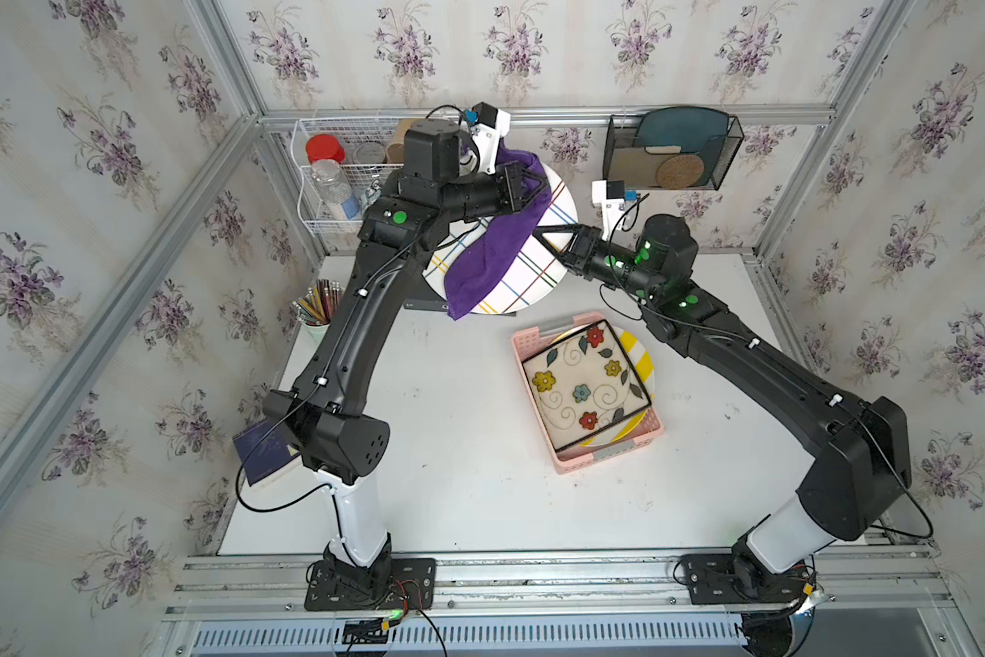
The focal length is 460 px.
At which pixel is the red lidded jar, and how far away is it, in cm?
(319, 146), 92.2 cm
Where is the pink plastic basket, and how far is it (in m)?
(536, 337), 0.985 m
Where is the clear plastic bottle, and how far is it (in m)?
(326, 173), 0.865 m
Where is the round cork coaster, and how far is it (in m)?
(675, 171), 0.990 m
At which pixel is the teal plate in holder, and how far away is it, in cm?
(695, 129), 94.1 cm
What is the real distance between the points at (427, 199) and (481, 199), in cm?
7.8
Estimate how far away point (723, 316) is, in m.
0.570
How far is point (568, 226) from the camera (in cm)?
66.1
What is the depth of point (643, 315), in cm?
62.1
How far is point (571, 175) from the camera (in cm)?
111.1
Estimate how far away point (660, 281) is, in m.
0.586
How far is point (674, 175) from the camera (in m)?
0.996
